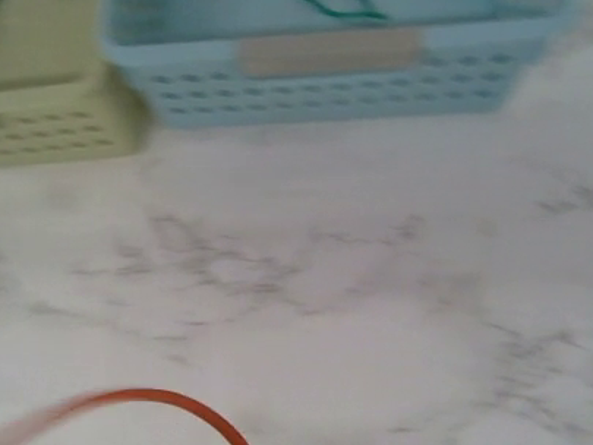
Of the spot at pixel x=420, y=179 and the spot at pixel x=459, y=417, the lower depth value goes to the spot at pixel x=459, y=417.
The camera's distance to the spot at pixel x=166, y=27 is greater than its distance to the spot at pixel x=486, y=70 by 7.1 cm.
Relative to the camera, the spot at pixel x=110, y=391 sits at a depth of 29.0 cm.
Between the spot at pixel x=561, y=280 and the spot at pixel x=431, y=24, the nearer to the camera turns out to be the spot at pixel x=561, y=280.
